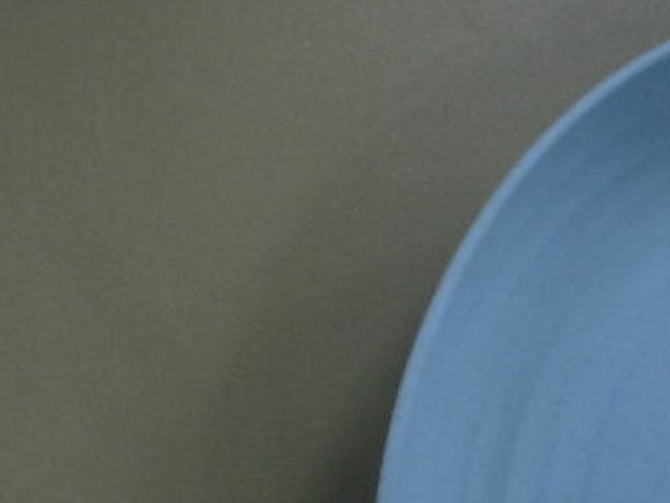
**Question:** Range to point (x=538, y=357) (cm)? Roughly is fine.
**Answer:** 16 cm.

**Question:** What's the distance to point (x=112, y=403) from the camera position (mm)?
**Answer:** 160 mm.

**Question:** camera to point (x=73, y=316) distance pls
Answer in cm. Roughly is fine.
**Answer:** 16 cm.

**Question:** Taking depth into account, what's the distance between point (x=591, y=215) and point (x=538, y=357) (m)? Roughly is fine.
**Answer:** 0.03 m.

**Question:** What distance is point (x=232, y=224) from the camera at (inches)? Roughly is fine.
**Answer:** 7 in.

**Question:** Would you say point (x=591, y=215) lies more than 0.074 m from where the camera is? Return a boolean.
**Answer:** True

